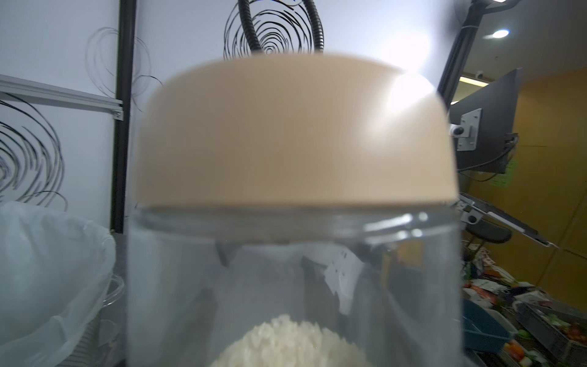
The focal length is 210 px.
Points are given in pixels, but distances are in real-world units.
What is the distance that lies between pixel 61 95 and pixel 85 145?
0.494 ft

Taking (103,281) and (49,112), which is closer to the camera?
(103,281)

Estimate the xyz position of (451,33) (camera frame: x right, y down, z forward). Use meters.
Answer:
(0.484, -0.432, 0.618)

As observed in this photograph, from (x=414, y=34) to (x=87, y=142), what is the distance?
1.03 metres

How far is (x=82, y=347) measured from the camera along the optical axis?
0.15m

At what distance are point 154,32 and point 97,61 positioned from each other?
0.603 feet

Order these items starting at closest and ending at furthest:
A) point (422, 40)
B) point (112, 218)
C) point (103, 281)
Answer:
point (103, 281) → point (422, 40) → point (112, 218)

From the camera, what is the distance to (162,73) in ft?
2.20

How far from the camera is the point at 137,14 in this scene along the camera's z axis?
640 mm

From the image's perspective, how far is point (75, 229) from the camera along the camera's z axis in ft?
0.86

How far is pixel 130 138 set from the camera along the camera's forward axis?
2.332 ft

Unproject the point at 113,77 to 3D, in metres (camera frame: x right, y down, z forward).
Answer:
(-0.558, -0.319, 0.640)

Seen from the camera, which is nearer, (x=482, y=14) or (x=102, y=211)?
(x=482, y=14)

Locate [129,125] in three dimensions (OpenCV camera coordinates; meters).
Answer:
(-0.557, -0.196, 0.701)

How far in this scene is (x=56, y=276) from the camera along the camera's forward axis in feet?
0.85

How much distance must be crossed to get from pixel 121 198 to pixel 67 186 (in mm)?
169

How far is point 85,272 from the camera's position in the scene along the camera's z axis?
0.846ft

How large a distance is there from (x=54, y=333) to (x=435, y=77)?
0.90 m

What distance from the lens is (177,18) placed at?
0.64m

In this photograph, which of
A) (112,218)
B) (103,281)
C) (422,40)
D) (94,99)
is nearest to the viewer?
(103,281)

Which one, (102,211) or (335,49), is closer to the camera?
(335,49)

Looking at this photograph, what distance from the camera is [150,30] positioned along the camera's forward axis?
2.123 feet

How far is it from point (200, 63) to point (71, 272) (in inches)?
24.46
